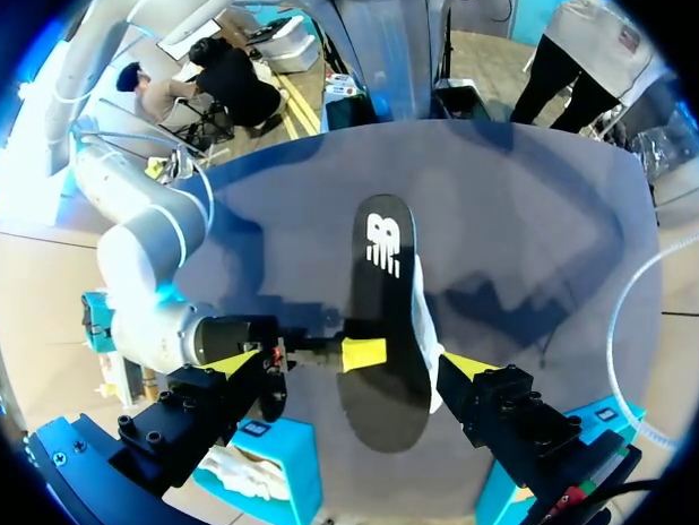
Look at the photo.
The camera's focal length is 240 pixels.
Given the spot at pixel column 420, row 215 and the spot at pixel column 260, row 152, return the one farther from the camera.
The spot at pixel column 260, row 152, I'd say.

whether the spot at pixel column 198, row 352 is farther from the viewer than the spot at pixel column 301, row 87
No

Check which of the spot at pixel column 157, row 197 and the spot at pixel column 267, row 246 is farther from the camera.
The farther one is the spot at pixel column 267, row 246.

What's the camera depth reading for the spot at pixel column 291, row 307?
The spot at pixel column 291, row 307 sits about 46.3 cm away.

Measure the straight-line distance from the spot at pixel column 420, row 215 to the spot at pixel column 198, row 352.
approx 39.5 cm

